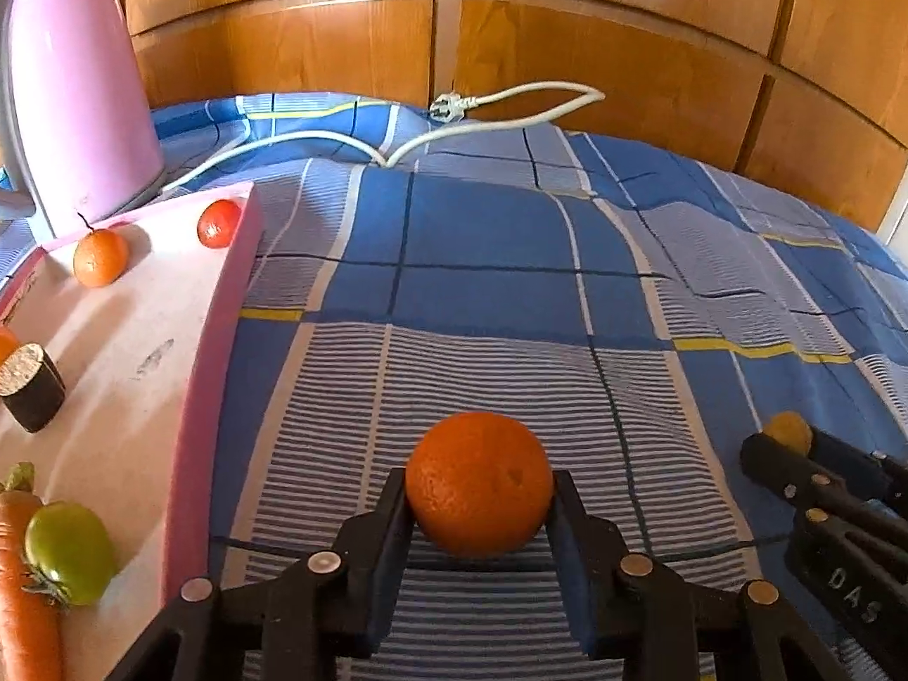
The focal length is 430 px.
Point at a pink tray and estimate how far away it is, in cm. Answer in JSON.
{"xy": [139, 348], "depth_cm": 16.0}
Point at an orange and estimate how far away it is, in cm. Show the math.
Position in the image: (480, 475)
Opposite edges: (455, 414), (503, 552)
Apparent size = √((503 - 455)² + (552 - 414)²) = 146 px
Actual size ≈ 3.6 cm
Distance = focal length × actual size / apparent size = 430 × 3.6 / 146 = 10.6 cm
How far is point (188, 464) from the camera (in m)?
0.10
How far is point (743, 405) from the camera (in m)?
0.18
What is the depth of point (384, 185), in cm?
26.3
